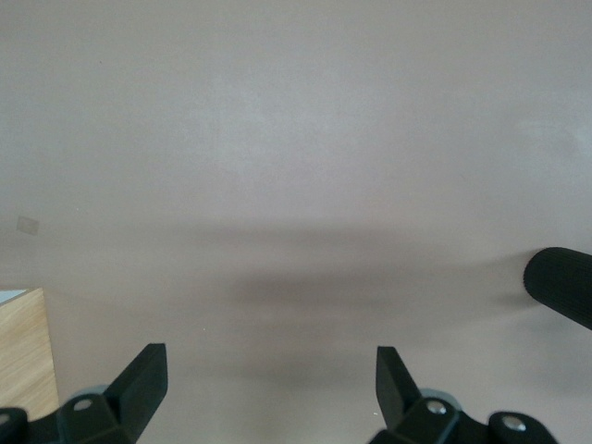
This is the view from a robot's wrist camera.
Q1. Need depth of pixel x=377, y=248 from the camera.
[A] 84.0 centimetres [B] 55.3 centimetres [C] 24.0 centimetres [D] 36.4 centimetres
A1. B

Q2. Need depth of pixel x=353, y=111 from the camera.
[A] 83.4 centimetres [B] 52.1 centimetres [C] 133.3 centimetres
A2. B

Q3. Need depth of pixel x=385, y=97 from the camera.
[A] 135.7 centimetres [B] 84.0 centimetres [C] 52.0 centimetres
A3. C

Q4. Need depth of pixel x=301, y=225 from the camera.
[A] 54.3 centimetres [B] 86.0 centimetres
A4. A

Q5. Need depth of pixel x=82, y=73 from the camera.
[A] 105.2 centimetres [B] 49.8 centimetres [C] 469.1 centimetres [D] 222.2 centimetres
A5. B

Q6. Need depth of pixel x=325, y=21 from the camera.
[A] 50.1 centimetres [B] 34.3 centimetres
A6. A

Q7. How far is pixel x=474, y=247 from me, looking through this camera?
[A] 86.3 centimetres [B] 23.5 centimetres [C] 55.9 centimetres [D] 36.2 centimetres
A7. C

